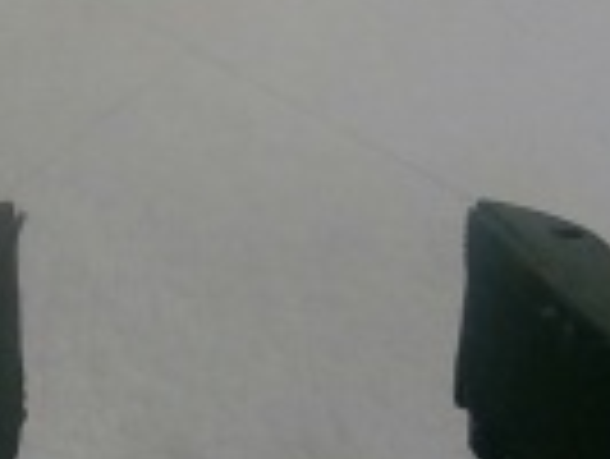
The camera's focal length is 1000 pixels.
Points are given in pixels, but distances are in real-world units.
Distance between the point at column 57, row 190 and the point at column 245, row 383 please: 2.0 in.
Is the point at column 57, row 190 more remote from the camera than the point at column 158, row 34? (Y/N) N.
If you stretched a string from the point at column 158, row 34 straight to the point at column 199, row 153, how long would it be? 1.4 in.
